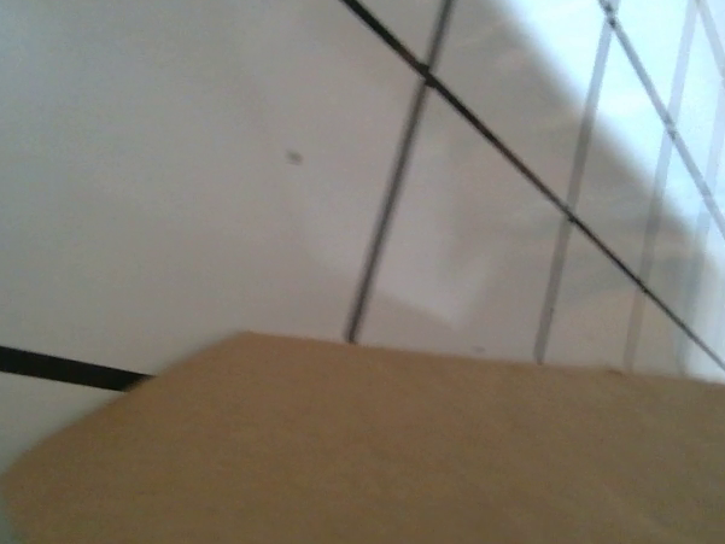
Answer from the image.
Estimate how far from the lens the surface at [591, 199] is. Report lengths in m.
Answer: 0.218
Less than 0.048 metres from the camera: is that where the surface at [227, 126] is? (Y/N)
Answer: N
